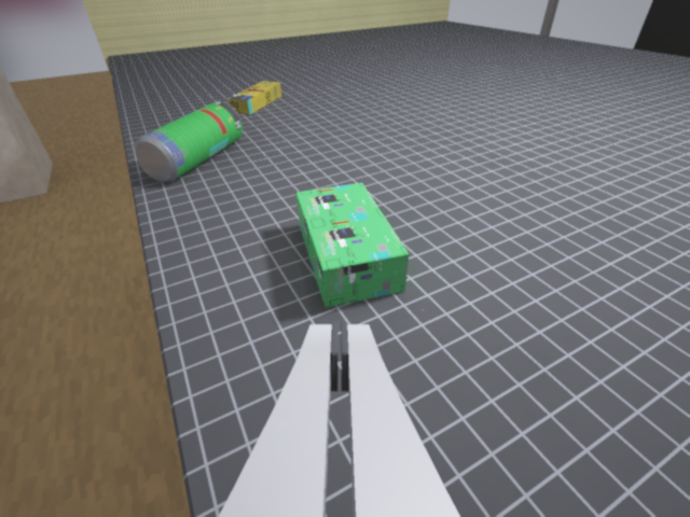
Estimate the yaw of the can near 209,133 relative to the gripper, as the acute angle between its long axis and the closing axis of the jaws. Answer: Approx. 69 deg.
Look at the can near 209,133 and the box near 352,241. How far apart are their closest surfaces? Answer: Approx. 16.0 centimetres.
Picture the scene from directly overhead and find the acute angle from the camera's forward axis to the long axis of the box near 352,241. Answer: Approx. 14 deg.
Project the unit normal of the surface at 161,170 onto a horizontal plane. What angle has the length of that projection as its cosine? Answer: Approx. 0 deg.
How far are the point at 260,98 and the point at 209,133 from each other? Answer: Approx. 21.5 centimetres.
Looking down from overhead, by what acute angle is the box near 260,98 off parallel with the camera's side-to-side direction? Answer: Approx. 70 deg.
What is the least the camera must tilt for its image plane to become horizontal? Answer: Approx. 51 deg.
